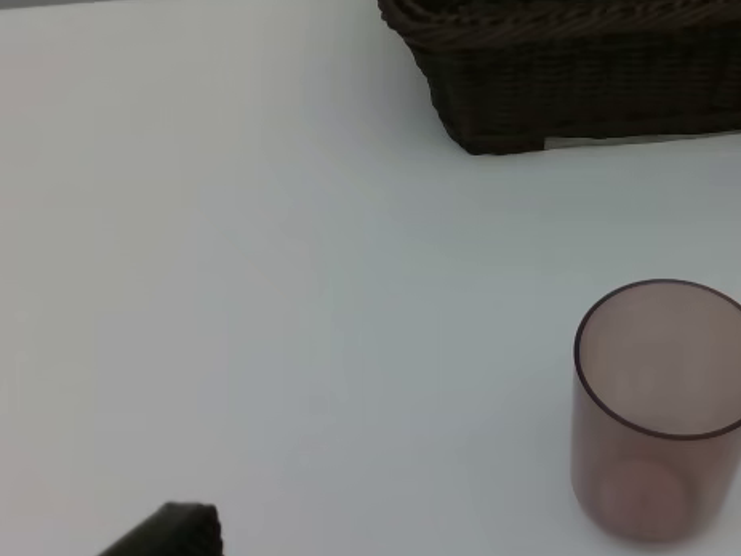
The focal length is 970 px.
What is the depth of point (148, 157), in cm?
53.7
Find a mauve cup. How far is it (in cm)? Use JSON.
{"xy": [672, 358], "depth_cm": 38.2}
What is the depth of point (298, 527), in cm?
39.6
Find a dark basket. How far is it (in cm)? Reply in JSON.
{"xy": [556, 20], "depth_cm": 45.4}
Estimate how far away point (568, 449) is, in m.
0.420
